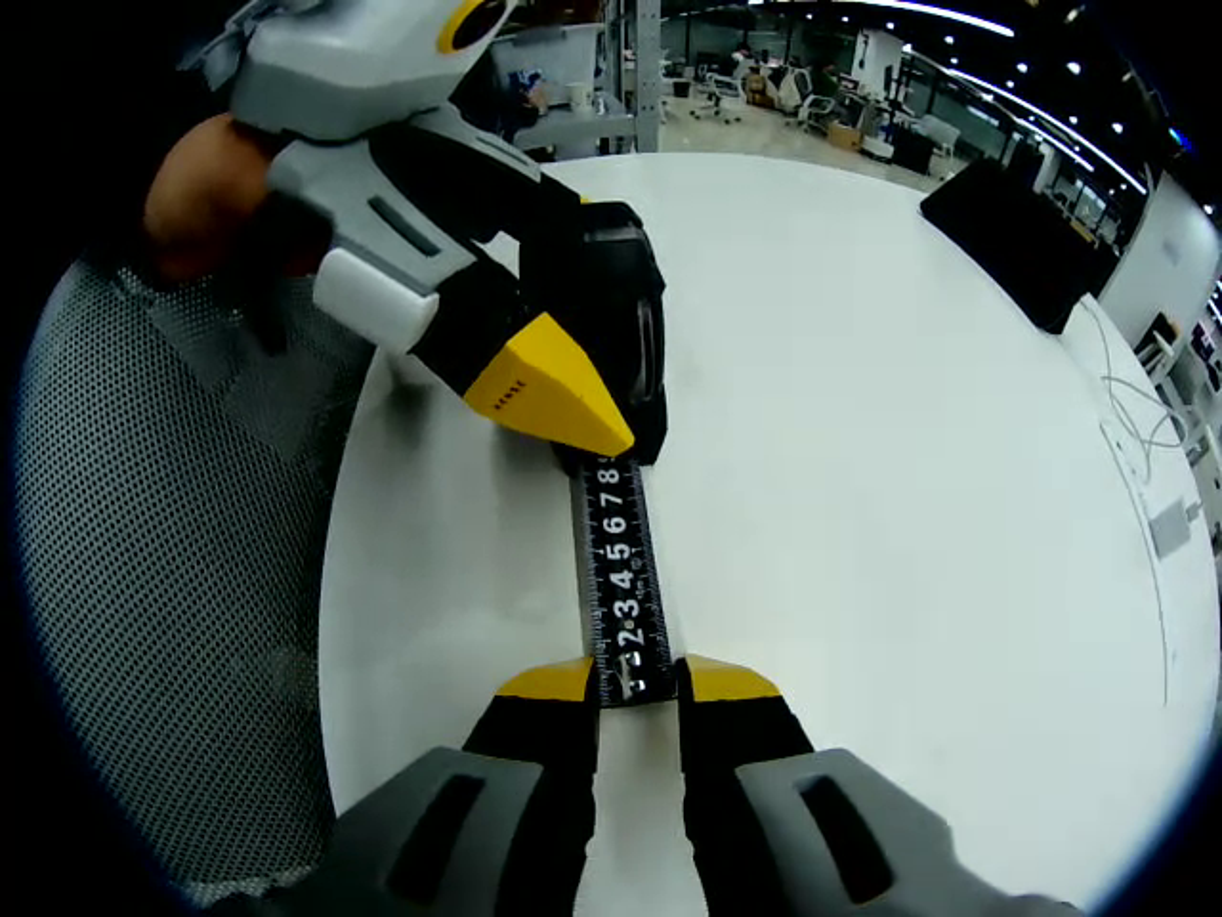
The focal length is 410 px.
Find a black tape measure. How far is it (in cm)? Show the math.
Location: (621, 597)
Endpoints: (581, 588), (656, 575)
Apparent size = sqrt((656 - 581)^2 + (588 - 575)^2) = 76 px
Physical size: about 2.5 cm
Depth = focal length * physical size / apparent size = 410 * 2.5 / 76 = 13.5 cm
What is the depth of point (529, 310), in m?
0.100
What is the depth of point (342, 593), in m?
0.136
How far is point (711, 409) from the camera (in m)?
0.175
